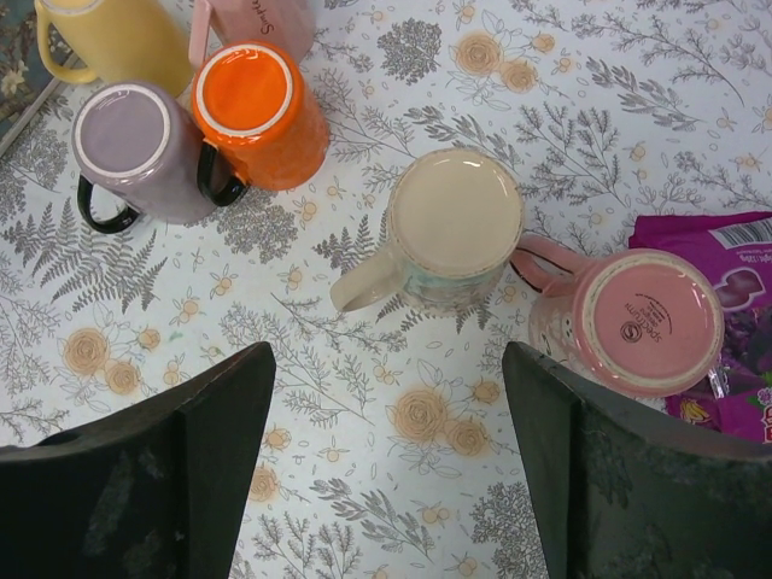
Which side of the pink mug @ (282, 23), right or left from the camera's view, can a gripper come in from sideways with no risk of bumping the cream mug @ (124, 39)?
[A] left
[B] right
[B]
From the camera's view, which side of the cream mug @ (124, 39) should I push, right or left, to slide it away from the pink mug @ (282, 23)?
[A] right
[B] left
[A]
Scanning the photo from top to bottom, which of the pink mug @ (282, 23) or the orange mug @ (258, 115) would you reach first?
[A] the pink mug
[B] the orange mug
[A]
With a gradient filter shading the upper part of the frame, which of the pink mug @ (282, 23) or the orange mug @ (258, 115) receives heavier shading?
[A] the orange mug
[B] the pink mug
[B]
